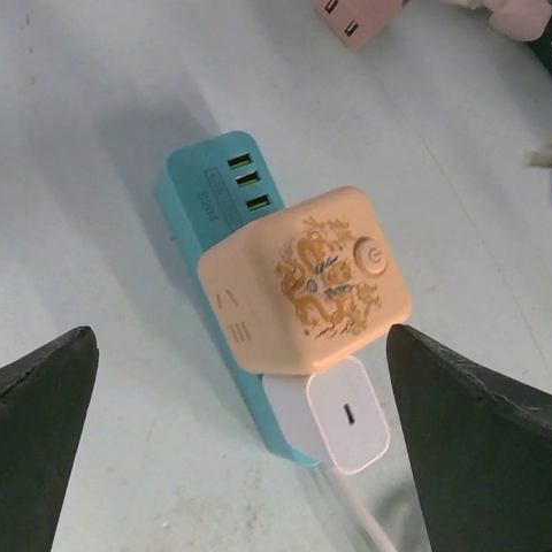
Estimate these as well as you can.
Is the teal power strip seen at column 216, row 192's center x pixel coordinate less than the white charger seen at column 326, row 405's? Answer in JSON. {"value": "yes"}
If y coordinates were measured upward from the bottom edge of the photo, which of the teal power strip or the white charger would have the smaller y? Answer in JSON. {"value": "the white charger"}
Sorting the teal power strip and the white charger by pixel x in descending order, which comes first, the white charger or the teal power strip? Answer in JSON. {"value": "the white charger"}
